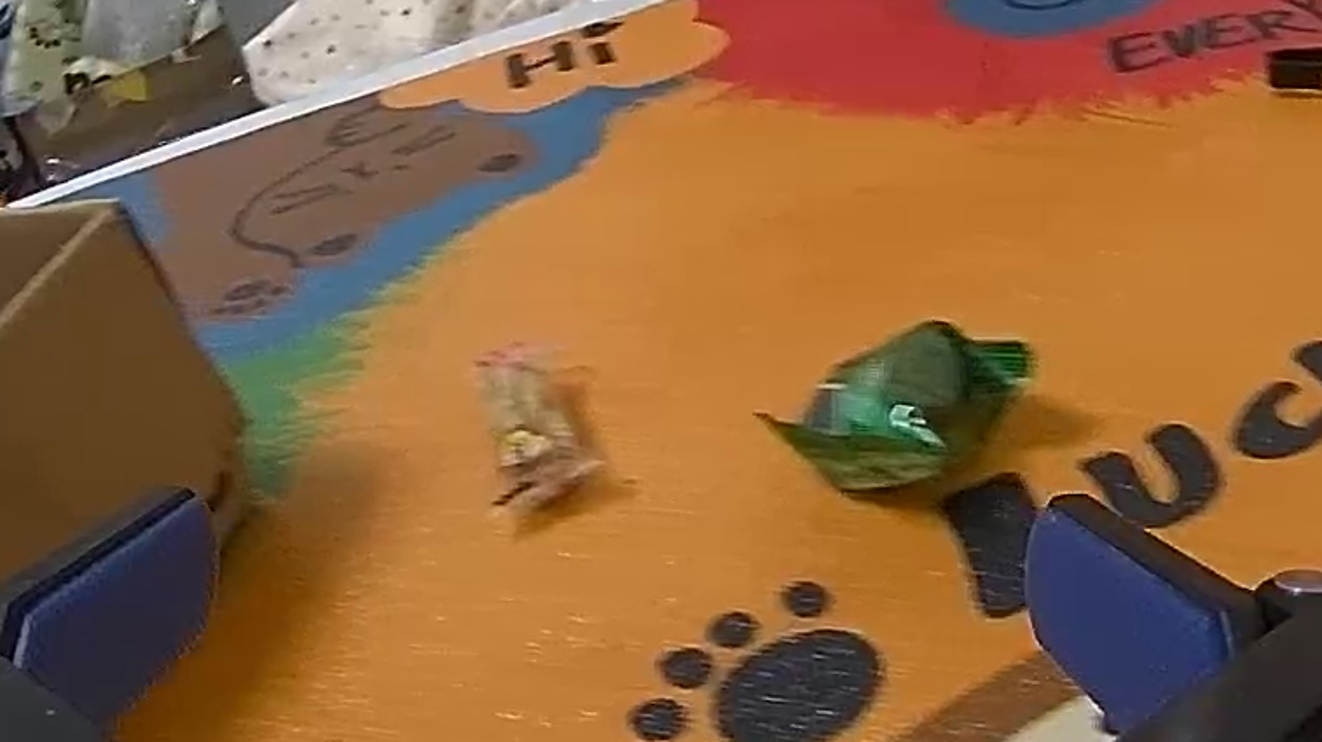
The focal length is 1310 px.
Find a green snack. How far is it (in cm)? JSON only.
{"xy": [896, 409], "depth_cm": 28.0}
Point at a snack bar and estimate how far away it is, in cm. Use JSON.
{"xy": [538, 428], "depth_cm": 33.8}
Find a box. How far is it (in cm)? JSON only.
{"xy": [14, 348], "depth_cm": 28.0}
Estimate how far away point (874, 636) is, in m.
0.266
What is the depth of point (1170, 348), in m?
0.312
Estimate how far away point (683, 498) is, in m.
0.321
